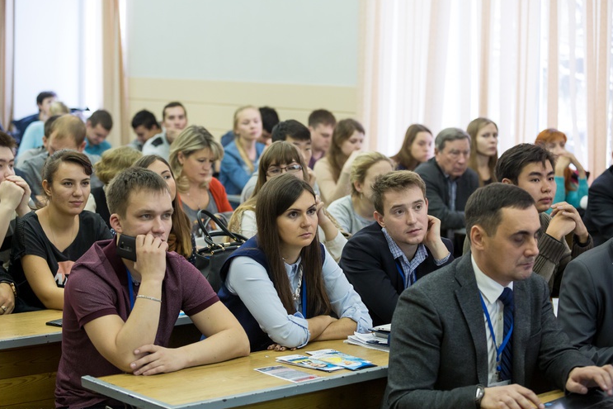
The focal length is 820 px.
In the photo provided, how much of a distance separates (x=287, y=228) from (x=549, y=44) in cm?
476

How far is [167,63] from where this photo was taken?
9559mm

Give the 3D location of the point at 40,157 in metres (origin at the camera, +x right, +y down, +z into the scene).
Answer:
(-1.94, -0.34, 5.93)

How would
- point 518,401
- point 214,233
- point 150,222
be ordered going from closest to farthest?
point 518,401, point 150,222, point 214,233

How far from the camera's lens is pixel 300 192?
3.03m

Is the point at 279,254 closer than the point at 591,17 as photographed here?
Yes

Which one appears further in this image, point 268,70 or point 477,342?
point 268,70

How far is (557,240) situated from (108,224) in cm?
240

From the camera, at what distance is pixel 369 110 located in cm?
806

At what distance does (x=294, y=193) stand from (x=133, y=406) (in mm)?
993

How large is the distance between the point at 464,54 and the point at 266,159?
11.8 ft

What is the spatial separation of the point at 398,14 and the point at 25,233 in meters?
5.15

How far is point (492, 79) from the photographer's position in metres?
7.31

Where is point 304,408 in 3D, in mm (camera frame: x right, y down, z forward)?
(-5, 630, 2532)

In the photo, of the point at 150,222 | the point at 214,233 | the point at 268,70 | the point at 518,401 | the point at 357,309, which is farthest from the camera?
the point at 268,70

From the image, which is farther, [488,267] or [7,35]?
[7,35]

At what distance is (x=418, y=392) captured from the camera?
2.22 metres

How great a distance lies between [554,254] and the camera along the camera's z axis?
3.45 m

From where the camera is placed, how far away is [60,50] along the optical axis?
10.7 m

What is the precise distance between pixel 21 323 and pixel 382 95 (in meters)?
5.42

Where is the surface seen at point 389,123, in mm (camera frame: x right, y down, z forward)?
(803, -787, 7970)

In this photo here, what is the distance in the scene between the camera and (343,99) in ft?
27.3

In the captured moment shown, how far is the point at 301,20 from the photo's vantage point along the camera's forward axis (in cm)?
862
